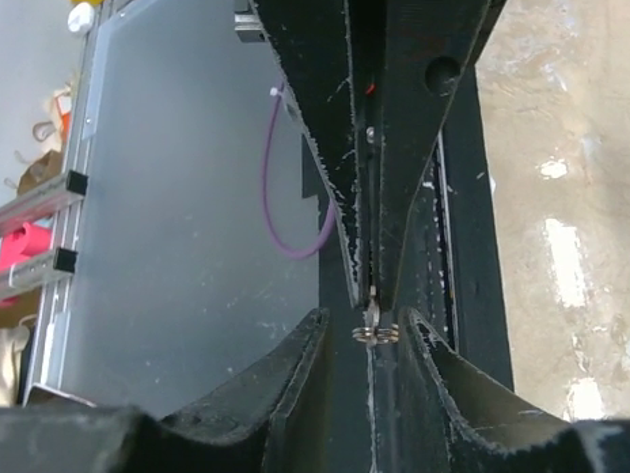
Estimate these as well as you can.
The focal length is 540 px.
What's the depth to the point at (368, 284)? [inches] Roughly is fine.
Answer:
6 inches
What's the depth to the point at (626, 230)? [inches] Roughly is fine.
Answer:
12 inches
What's the depth to the point at (382, 80)? [inches] Roughly is fine.
Answer:
5 inches
What's the depth to the point at (112, 144)? [inches] Roughly is fine.
Answer:
29 inches
What's the depth to the point at (474, 298)? [inches] Roughly is fine.
Answer:
14 inches
What's the depth to the point at (478, 321)? [inches] Roughly is fine.
Answer:
14 inches
Compute the norm of the vector from the point at (82, 417) to the point at (626, 230). [inches] Roughly is fine.
Answer:
13 inches
